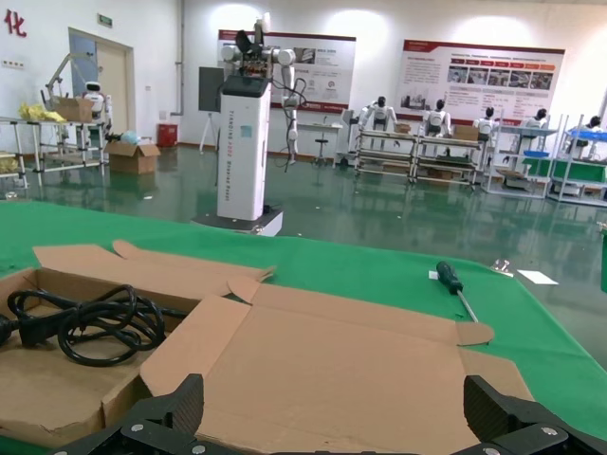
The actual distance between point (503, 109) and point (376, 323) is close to 682 centimetres.
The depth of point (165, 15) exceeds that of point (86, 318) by 619 centimetres.
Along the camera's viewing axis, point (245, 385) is 31 centimetres out.
